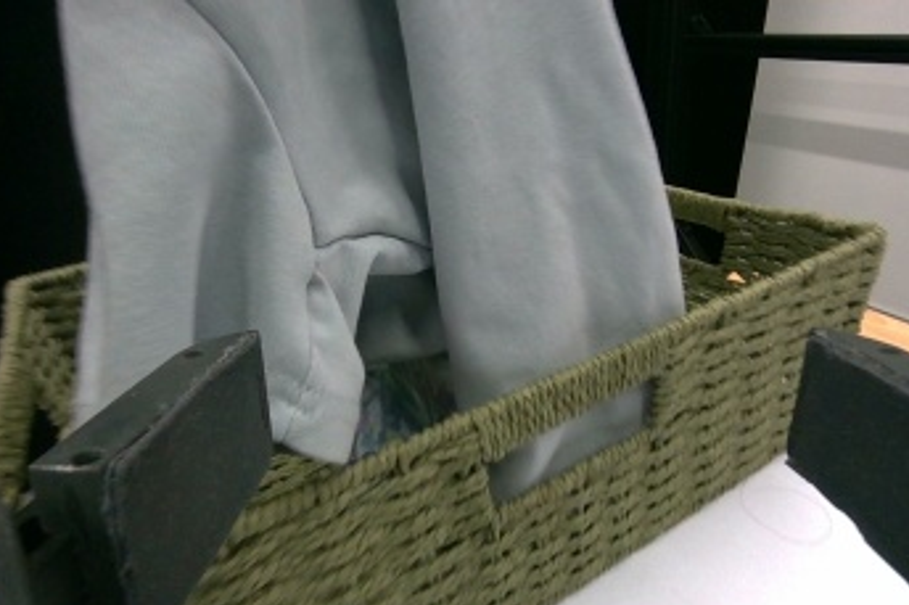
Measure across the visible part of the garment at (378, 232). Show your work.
Physical size ≈ 18.9 cm
Endpoints: (88, 232), (675, 232)
Size in the image = 675 − 88 = 587 px
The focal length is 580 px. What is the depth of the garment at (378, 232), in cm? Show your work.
Depth = focal length × physical size / size in the image = 580 × 18.9 / 587 = 18.7 cm
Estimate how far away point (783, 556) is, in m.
0.261
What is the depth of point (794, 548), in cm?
26.4
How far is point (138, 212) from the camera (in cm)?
15.0
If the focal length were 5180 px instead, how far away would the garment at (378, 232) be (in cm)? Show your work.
Depth = focal length × physical size / size in the image = 5180 × 18.9 / 587 = 166.8 cm
